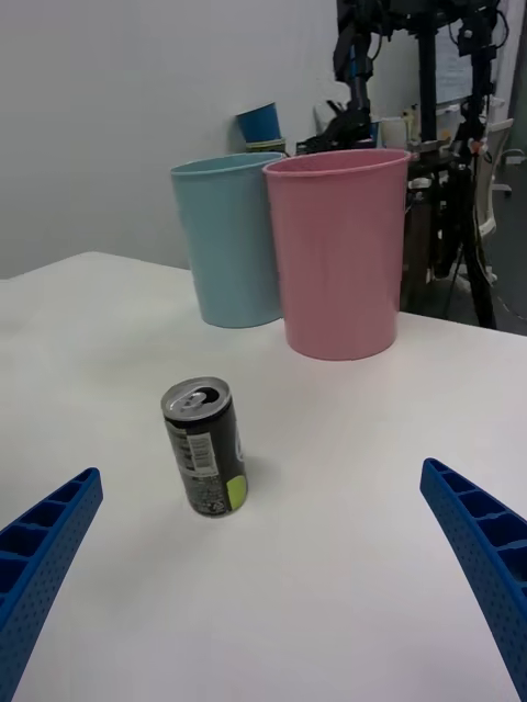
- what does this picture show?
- an opened dark drink can stands on a white table between two blue gripper fingers, with a pink bin and a light blue bin behind it.
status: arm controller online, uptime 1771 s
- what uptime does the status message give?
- the uptime is 1771 s.
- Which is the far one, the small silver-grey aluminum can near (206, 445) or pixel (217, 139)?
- pixel (217, 139)
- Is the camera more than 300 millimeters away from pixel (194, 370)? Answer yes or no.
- yes
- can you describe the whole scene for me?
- a white table has a dark drink can standing on it, with a light blue bin and a pink bin farther back. blue gripper fingers come in from the left and right edges. behind the table there's a plain pale wall on the left and some dark equipment with cables on the right.
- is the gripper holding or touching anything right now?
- no, the gripper is open and isn't holding anything.
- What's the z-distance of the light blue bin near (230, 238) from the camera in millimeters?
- 570 millimeters
